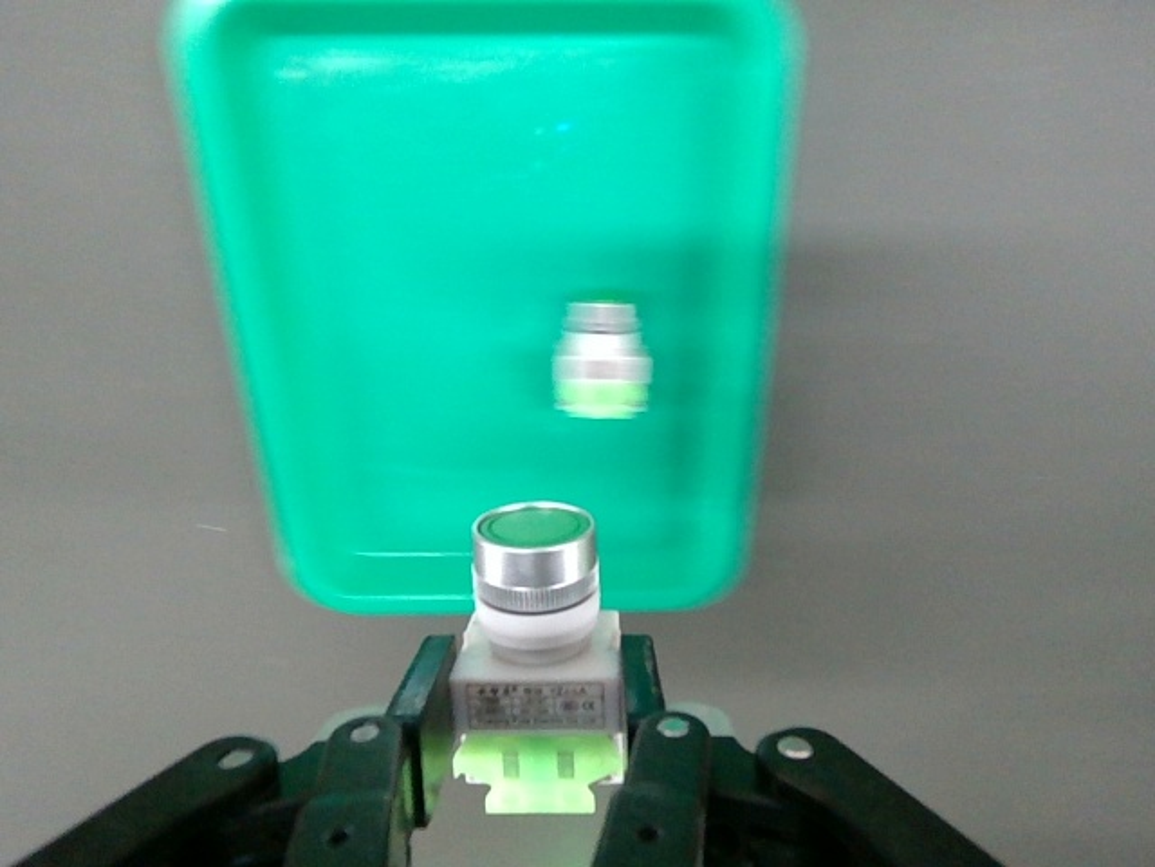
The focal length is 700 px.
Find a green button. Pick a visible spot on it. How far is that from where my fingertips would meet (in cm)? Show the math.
Where the fingertips would meet: at (539, 705), depth ~ 16.4 cm
Green button: at (535, 524), depth ~ 15.5 cm
Ahead = object depth - fingertip depth = 15.5 - 16.4 = -0.9 cm
Right of the fingertips ~ 0.0 cm
Down from the fingertips ~ -4.4 cm
Distance = sqrt(ahead**2 + right**2 + down**2) = sqrt((-0.9)**2 + 0.0**2 + (-4.4)**2) = 4.5 cm
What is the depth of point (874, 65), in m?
0.33
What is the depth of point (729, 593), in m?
0.46
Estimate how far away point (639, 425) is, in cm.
40.4
